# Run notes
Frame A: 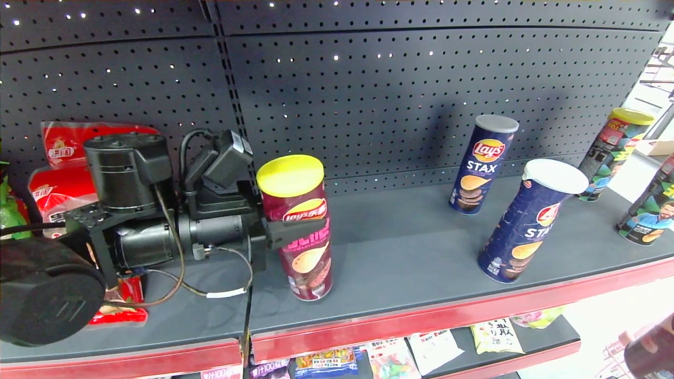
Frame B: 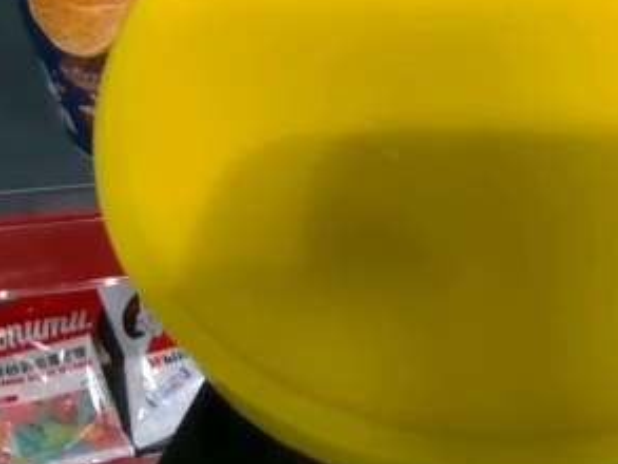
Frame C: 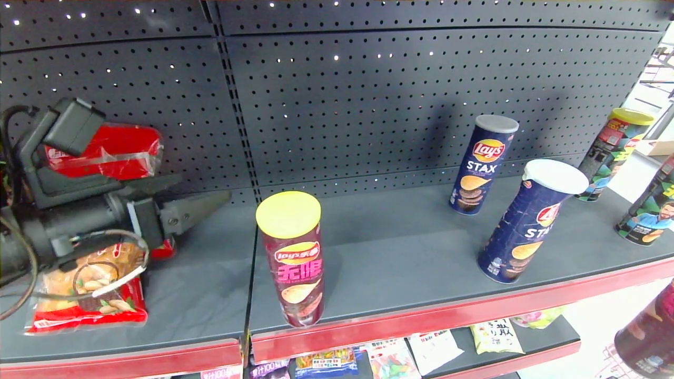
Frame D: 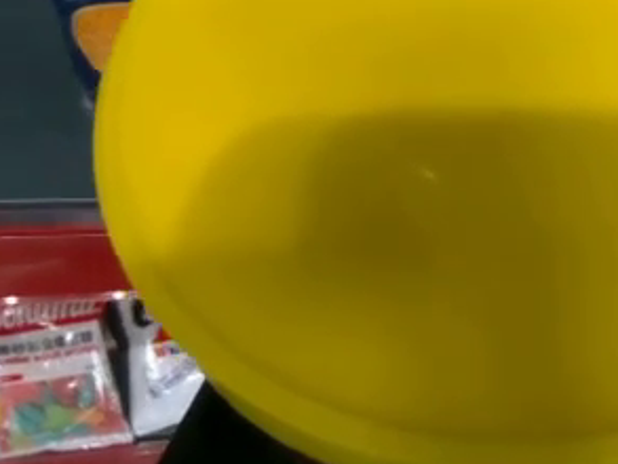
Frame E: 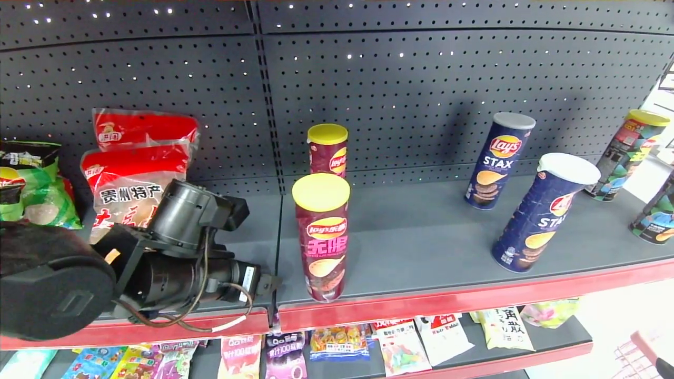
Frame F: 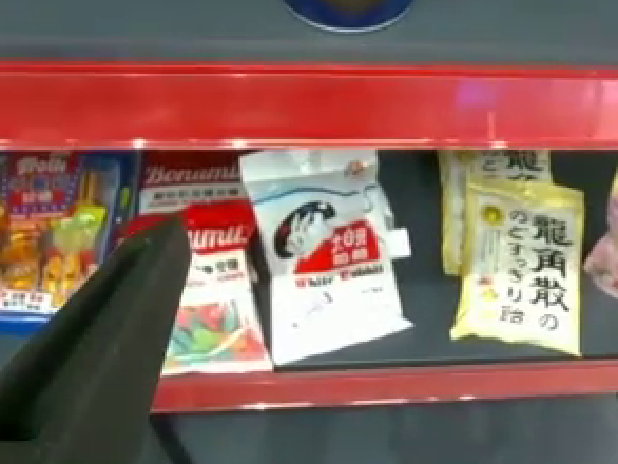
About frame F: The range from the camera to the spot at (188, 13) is 33.7 centimeters.
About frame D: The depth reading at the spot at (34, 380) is 68.0 centimeters.
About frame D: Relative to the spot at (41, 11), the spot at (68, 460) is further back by 29.9 centimeters.
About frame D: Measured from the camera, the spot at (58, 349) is 68.4 centimeters away.
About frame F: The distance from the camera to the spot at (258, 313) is 70.4 centimeters.
